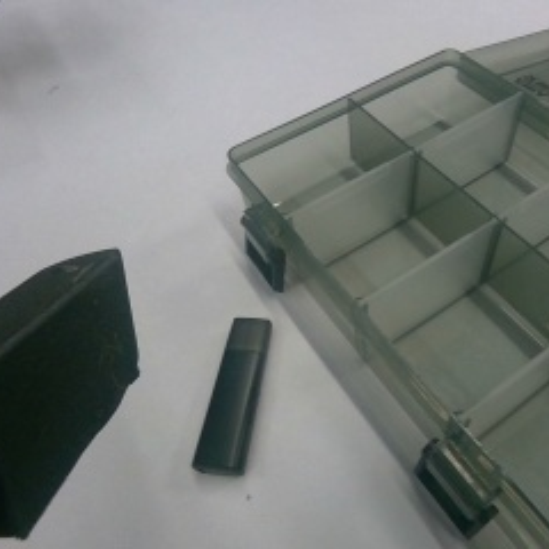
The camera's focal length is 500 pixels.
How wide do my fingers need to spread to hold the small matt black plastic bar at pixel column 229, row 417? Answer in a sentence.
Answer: The estimated width of the small matt black plastic bar at pixel column 229, row 417 is 0.7 inches.
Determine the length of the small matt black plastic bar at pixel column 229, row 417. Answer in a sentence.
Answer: The longest visible dimension of the small matt black plastic bar at pixel column 229, row 417 is 2.3 inches.
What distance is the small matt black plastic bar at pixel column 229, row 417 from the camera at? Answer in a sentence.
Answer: The camera is separated from the small matt black plastic bar at pixel column 229, row 417 by 7.0 inches.
